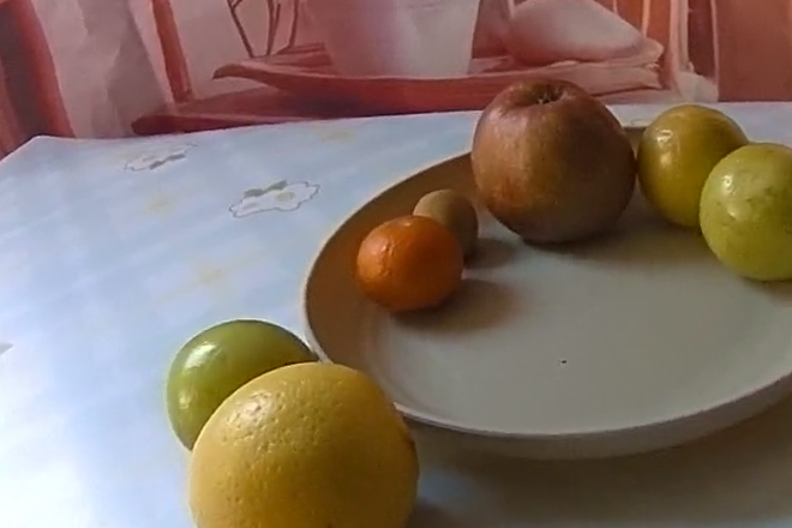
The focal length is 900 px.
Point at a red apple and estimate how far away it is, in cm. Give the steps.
Pixel: (555, 169)
Edge pixels: (471, 162), (634, 162)
Apparent size = 634 − 471 = 163 px
True size ≈ 6.2 cm
Depth = focal length × true size ÷ apparent size = 900 × 6.2 ÷ 163 = 34.2 cm
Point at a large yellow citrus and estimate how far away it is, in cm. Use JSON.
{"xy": [307, 462], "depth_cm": 20.6}
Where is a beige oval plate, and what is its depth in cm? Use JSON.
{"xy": [628, 342], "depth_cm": 29.0}
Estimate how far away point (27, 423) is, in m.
0.320
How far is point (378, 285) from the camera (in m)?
0.312
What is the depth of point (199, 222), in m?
0.434
